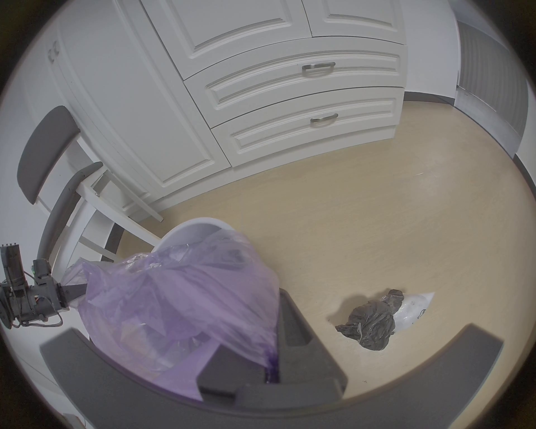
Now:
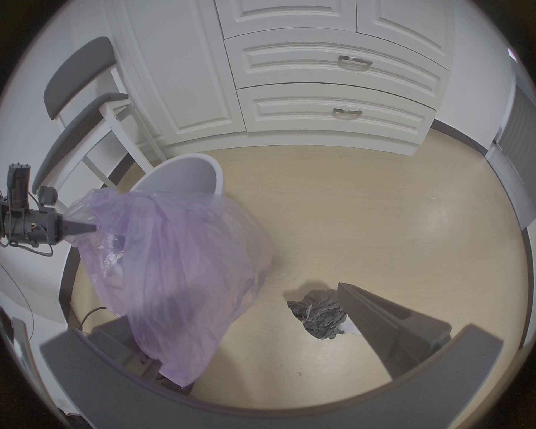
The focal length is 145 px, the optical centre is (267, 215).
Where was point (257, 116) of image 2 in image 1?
[238, 149]
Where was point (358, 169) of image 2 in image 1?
[351, 170]
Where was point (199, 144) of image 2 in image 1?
[187, 191]
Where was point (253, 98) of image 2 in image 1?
[230, 132]
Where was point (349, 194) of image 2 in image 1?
[352, 198]
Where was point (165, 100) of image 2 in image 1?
[141, 157]
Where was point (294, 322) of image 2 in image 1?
[346, 340]
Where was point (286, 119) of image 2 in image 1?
[267, 144]
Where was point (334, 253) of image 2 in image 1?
[360, 262]
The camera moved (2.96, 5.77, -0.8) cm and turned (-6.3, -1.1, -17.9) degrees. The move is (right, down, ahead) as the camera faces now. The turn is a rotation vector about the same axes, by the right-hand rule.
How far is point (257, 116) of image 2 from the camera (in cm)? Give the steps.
In image 1: (238, 149)
Lens distortion: too large to triangulate
Depth ≈ 49.9 cm
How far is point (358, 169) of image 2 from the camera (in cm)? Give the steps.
In image 1: (351, 170)
Lens distortion: too large to triangulate
Depth ≈ 48.1 cm
